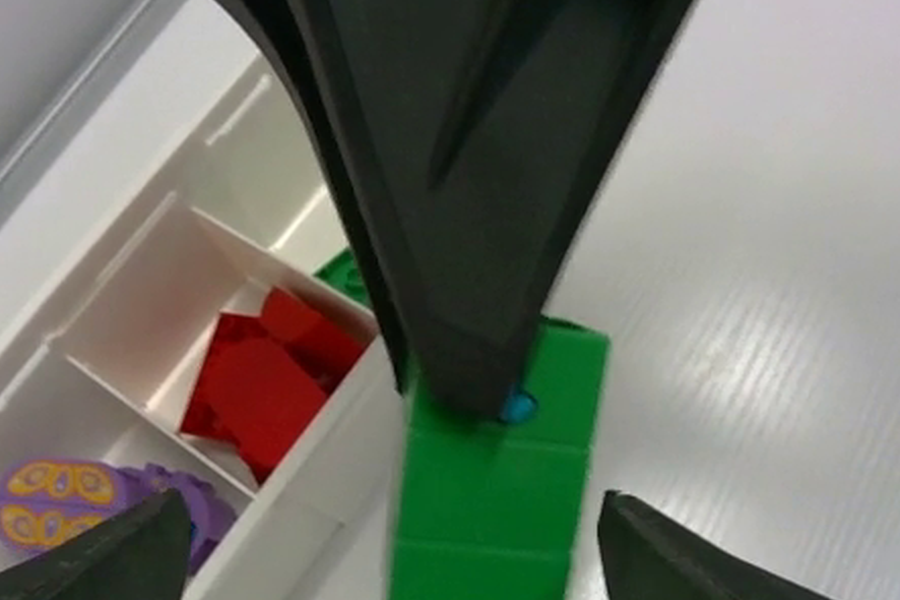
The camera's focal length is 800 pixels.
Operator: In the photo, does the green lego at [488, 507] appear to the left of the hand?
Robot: Nope
